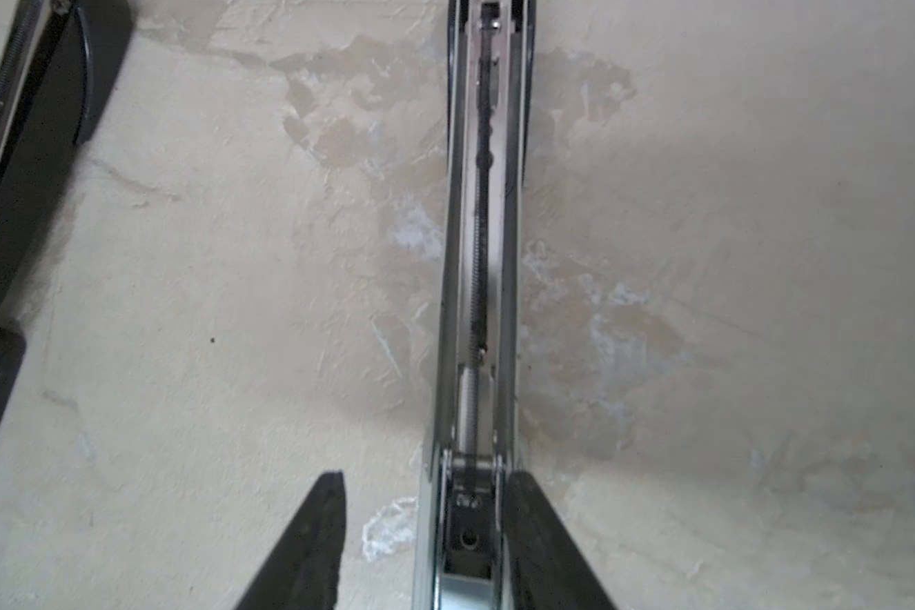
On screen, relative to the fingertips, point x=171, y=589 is lower.
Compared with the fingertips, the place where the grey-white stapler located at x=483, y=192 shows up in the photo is higher.
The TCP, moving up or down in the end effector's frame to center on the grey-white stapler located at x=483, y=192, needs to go 3.3cm up.
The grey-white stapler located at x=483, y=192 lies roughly 8.9cm from the fingertips.
